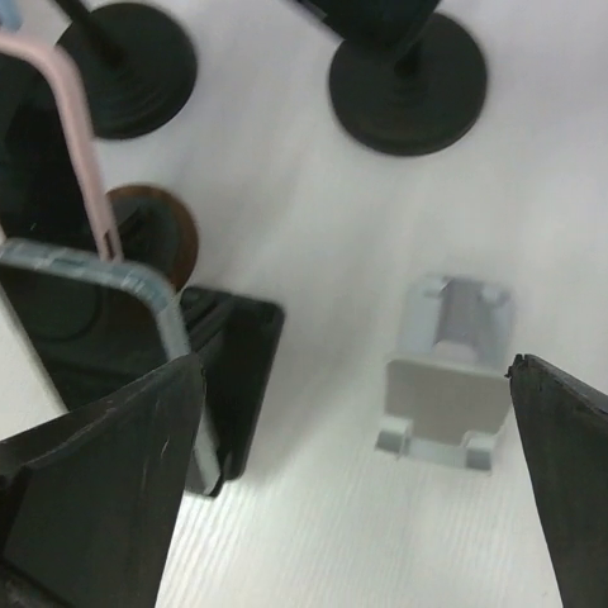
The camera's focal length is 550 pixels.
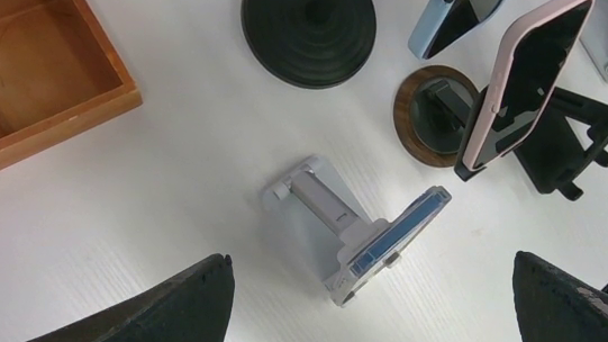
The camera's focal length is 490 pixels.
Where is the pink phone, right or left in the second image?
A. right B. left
A
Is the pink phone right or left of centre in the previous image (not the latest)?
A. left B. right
A
